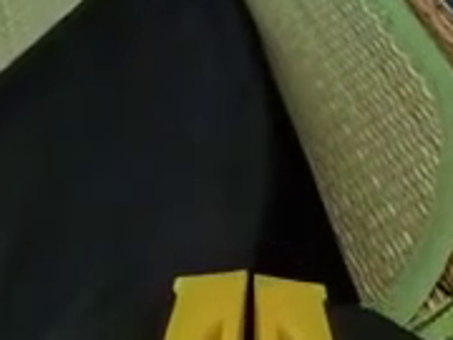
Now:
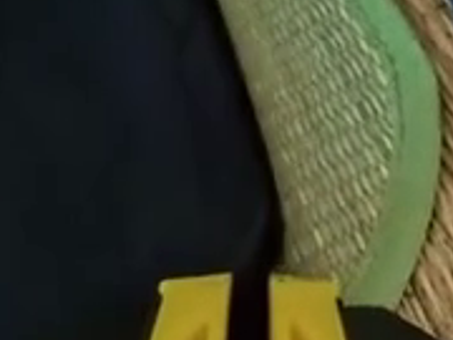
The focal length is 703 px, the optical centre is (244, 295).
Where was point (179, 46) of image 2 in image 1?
[269, 77]
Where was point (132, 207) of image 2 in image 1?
[244, 198]
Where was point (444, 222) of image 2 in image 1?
out of view
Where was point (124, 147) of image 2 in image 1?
[232, 154]
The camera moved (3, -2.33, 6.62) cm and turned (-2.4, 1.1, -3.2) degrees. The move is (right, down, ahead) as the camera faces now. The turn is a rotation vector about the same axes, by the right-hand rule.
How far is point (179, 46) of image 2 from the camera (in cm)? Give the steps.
Match in image 1: (269, 77)
Lens distortion: too large to triangulate
Depth by eye ≈ 21.1 cm
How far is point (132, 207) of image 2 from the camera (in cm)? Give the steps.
Match in image 1: (244, 198)
Lens distortion: small
Without the rotation = (244, 198) rotated by (2.4, -1.1, 3.2) degrees = (237, 168)
Disparity in x = 237 - 132 = 105 px
Pixels from centre = 237 - 244 = -7 px
Depth = (focal length * move right - pixels from centre * move ahead) / disparity = (703 * 3 - (-7) * 6.62) / 105 = (2109 - (-46.34)) / 105 = 2155.34 / 105 = 20.5 cm
